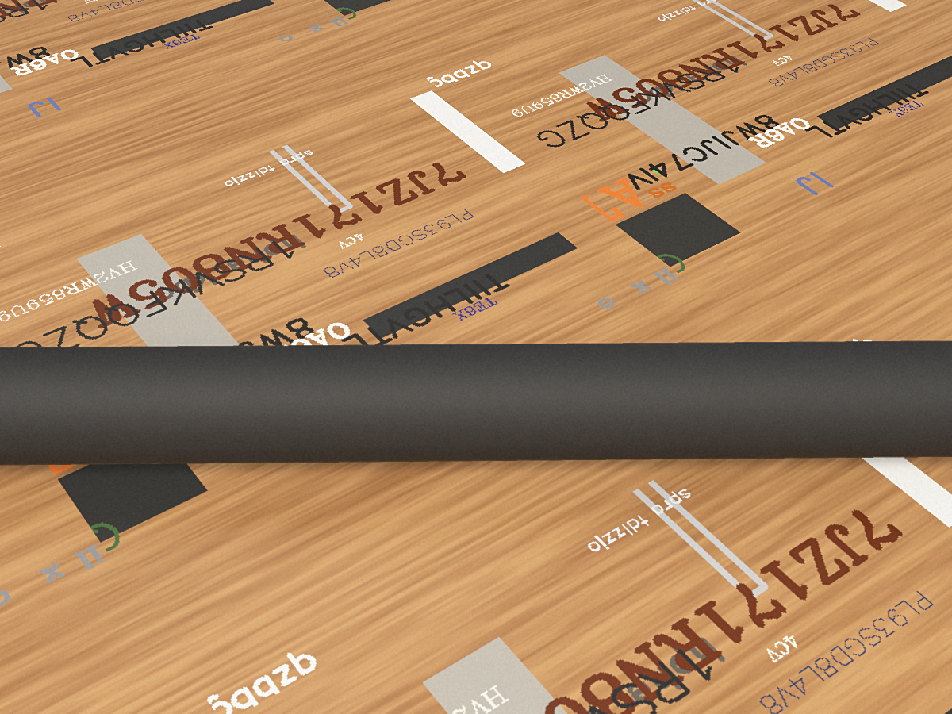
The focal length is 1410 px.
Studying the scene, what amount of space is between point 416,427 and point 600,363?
4.0 centimetres

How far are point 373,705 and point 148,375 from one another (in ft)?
0.27

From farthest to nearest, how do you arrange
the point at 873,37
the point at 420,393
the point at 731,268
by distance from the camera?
the point at 873,37 → the point at 731,268 → the point at 420,393

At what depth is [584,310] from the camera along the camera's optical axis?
1.123ft

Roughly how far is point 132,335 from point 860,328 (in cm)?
17.4

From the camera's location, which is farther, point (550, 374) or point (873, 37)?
point (873, 37)

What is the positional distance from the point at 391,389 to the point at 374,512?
2.7 cm

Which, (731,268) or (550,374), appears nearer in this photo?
(550,374)

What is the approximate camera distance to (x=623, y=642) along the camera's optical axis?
10.64 inches

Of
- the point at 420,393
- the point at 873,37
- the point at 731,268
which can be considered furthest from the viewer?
the point at 873,37

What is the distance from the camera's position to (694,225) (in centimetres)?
36.8

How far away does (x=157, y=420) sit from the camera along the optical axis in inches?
11.26

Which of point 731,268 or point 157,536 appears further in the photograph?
point 731,268

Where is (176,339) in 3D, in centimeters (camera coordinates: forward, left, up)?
(33.3, 7.1, 0.4)

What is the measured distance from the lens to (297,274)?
351 mm

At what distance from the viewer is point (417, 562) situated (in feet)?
0.93

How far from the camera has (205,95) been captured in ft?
1.35

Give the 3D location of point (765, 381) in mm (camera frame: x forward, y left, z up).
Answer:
(289, -60, -5)

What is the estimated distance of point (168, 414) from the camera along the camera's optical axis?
0.29 metres

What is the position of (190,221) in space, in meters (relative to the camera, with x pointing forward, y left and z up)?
(0.367, 0.074, 0.035)

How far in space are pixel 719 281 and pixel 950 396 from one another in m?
0.08

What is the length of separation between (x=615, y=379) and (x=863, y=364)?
0.170ft

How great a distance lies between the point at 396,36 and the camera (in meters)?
0.44
